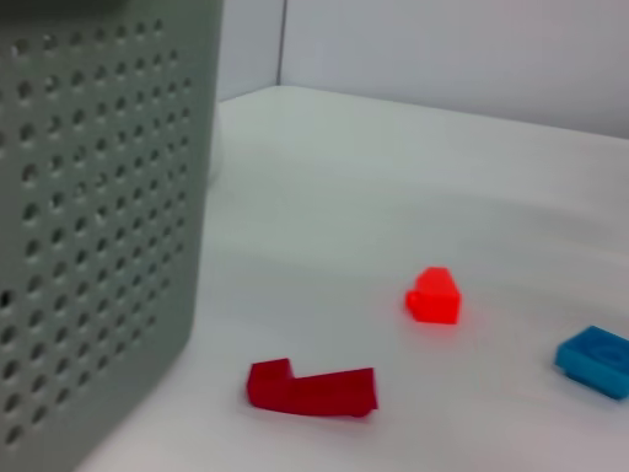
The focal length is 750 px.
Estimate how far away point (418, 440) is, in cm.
27.4
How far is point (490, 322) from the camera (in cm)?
36.1
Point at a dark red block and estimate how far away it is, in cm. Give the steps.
Location: (312, 390)
Opposite edges: (245, 381), (376, 396)
Size in pixels = √((376 − 245)² + (396 − 381)²) = 132 px
Real size ≈ 4.9 cm
Distance = focal length × real size / size in pixels = 750 × 4.9 / 132 = 27.8 cm
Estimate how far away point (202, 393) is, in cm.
29.3
